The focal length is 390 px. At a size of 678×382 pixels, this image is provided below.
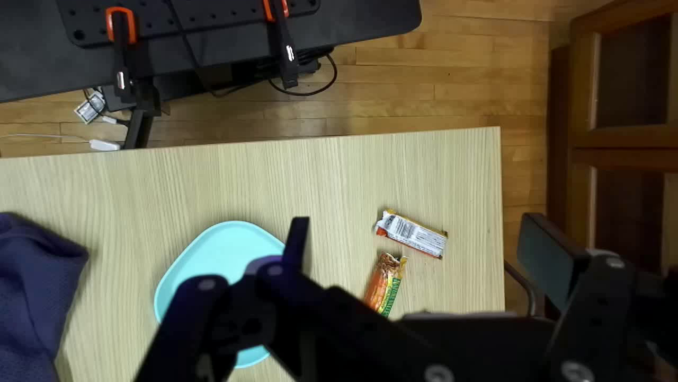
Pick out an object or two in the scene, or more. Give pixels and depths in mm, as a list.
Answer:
- turquoise dish (212,260): 543 mm
- white-backed bar (413,234): 594 mm
- black platform (212,32): 497 mm
- orange-and-green bar (383,287): 589 mm

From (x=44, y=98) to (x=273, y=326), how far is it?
129.3 centimetres

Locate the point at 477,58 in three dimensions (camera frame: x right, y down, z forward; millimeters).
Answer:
(492, -466, 1410)

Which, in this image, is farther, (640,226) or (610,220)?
(610,220)

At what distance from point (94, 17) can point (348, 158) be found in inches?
14.22

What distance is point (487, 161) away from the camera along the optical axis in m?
0.644

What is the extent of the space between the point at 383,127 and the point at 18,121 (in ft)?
3.510

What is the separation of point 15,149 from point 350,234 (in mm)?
1044

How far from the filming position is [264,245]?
1.834 ft

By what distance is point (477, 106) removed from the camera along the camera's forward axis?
1427 millimetres

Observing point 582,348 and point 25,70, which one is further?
point 25,70

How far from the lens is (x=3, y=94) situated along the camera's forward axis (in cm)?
44.4

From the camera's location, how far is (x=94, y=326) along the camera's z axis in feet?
1.681

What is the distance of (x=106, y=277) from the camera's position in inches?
20.12

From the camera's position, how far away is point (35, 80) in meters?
0.450

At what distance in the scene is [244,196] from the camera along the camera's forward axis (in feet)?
1.798

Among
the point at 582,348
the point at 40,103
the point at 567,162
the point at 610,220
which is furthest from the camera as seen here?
the point at 567,162

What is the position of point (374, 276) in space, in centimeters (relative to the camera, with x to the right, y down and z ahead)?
(4.9, 14.1, 60.5)
